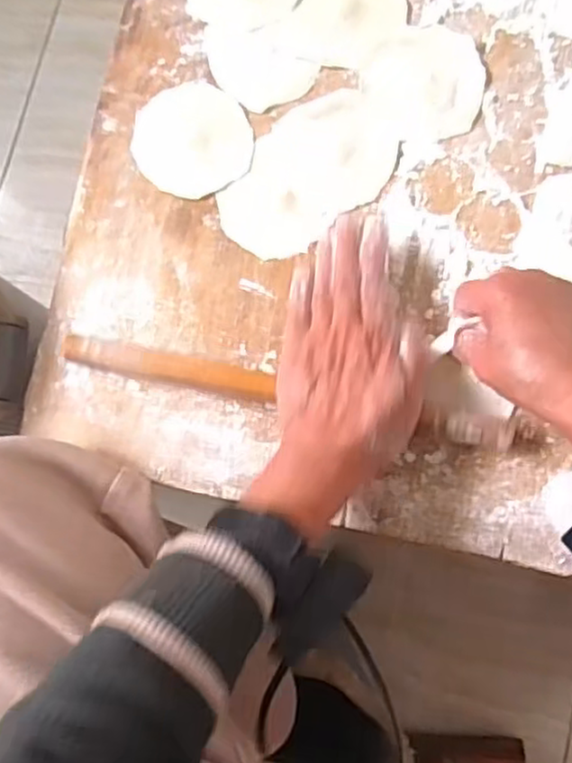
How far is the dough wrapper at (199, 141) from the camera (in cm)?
50.6
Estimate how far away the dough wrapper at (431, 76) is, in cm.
49.4
